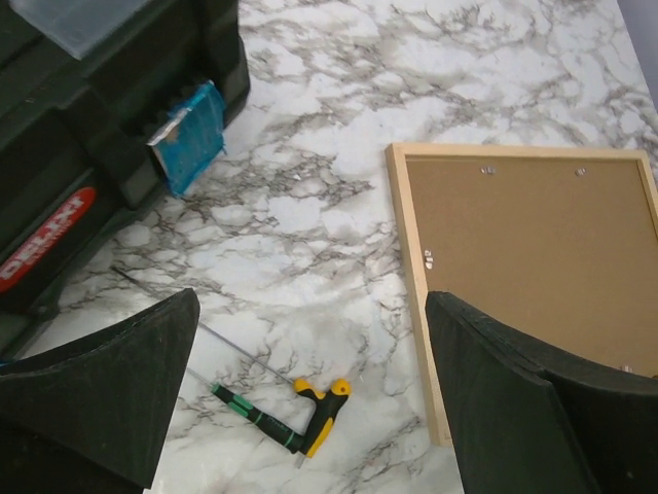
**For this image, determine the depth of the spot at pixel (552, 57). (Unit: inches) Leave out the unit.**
24.2

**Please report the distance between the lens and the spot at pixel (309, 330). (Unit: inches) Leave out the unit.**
16.3

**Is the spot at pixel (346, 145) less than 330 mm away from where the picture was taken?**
No

